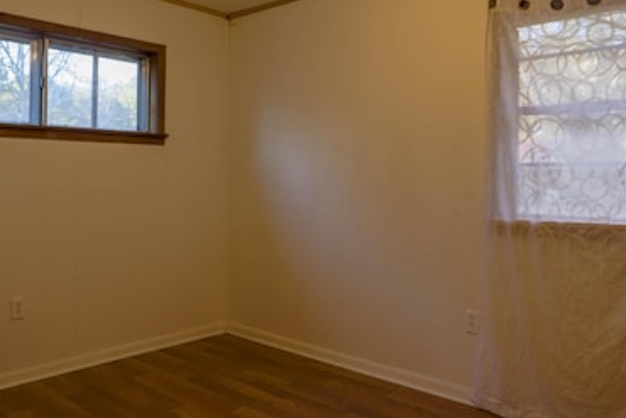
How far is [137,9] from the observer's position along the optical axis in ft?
11.5

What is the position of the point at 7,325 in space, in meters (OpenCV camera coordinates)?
(-1.69, 0.64, 3.01)

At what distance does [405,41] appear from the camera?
315cm

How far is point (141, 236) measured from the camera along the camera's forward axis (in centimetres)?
362

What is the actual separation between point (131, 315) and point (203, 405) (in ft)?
3.32

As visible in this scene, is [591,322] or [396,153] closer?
[591,322]

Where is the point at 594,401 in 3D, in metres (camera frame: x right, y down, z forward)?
(1.22, 0.83, 2.59)

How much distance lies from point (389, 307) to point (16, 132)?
7.67 feet

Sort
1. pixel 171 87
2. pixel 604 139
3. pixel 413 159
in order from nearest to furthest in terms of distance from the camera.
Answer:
pixel 604 139 < pixel 413 159 < pixel 171 87

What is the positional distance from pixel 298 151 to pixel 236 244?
3.03 ft

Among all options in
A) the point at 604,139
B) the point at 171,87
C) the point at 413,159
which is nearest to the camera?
the point at 604,139

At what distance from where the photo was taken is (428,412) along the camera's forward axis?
2.89 meters

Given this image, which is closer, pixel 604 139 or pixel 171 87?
pixel 604 139

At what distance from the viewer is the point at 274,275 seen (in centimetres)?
389

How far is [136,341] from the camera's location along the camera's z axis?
3629 millimetres

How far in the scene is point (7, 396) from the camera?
2.87 meters

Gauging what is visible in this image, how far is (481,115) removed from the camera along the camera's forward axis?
2.89 meters

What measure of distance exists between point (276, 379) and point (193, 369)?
515 mm

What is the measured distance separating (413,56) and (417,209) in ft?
2.81

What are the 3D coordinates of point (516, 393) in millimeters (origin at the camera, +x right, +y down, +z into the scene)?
(965, 872, 2814)

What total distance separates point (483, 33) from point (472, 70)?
19 cm

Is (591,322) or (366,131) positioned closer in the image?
(591,322)

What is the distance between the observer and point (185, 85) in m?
3.83
